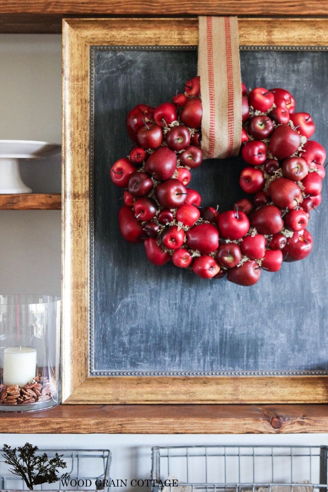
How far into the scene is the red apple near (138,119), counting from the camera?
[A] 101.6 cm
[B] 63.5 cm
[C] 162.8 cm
C
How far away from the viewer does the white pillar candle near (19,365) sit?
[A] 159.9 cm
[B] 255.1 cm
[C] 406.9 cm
A
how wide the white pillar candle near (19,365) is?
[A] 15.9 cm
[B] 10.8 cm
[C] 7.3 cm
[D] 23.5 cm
C
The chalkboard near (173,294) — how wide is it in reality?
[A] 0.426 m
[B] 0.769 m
B
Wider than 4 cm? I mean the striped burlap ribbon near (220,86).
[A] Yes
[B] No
A
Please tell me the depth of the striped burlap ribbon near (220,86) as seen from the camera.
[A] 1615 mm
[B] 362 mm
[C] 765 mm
A
